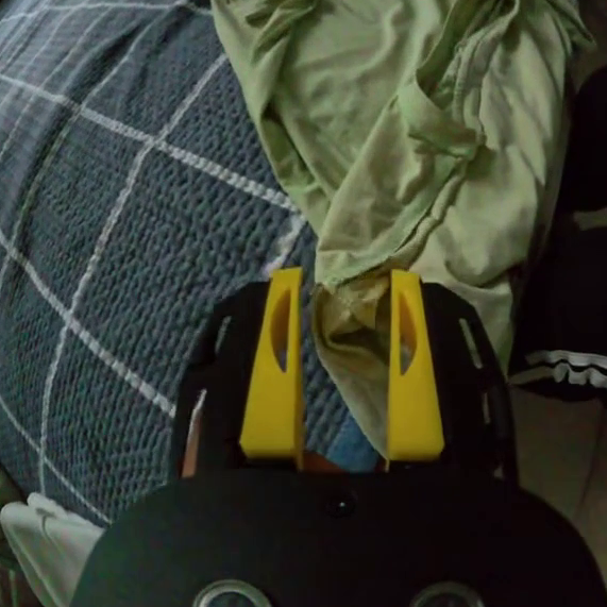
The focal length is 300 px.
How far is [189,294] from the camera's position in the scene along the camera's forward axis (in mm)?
270

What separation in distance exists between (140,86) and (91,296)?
271mm

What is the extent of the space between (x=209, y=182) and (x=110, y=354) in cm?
20.6

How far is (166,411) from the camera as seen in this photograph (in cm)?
27.2

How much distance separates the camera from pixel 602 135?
0.208 metres

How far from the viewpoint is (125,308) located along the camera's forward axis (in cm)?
28.6

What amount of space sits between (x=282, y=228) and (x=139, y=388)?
0.213 meters

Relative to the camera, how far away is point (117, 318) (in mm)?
287

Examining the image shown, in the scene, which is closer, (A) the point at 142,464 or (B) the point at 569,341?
(B) the point at 569,341

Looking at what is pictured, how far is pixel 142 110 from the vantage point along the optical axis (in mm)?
297

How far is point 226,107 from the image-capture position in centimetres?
27.7

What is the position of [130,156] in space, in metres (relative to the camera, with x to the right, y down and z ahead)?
(-0.206, -0.162, 0.294)

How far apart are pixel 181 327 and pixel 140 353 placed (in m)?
0.057

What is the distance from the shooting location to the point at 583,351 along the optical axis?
0.195 m

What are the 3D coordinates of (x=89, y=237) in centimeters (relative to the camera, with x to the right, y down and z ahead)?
(-25.0, -6.9, 29.8)

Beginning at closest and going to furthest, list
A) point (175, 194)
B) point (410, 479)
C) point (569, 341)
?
point (410, 479) < point (569, 341) < point (175, 194)

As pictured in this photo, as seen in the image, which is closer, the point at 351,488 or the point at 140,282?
the point at 351,488

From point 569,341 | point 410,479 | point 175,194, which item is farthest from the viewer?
point 175,194

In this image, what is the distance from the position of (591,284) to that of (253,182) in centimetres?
33.3

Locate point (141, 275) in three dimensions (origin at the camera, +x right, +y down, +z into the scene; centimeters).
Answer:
(-16.4, -2.5, 28.2)

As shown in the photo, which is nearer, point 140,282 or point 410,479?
point 410,479

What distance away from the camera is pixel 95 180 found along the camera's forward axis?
302mm

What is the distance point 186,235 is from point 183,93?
0.612 ft
